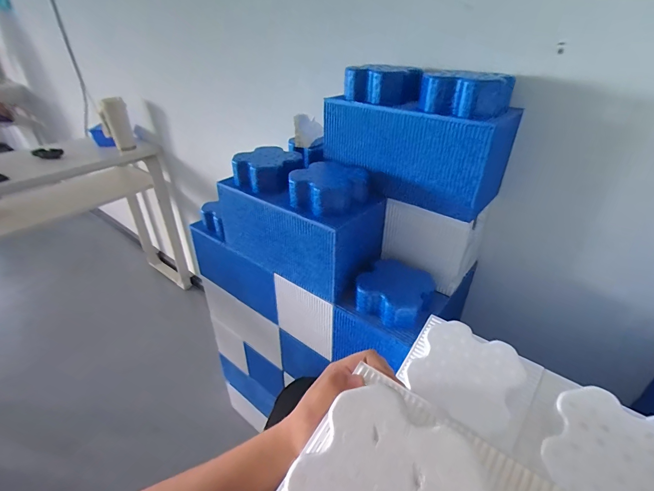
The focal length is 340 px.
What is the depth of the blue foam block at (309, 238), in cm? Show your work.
Edge pixels: (220, 181), (372, 263)
Physical size ≈ 33.6 cm
Apparent size = √((372 - 220)² + (263 - 181)²) = 173 px
Depth = focal length × physical size / apparent size = 340 × 33.6 / 173 = 66.0 cm
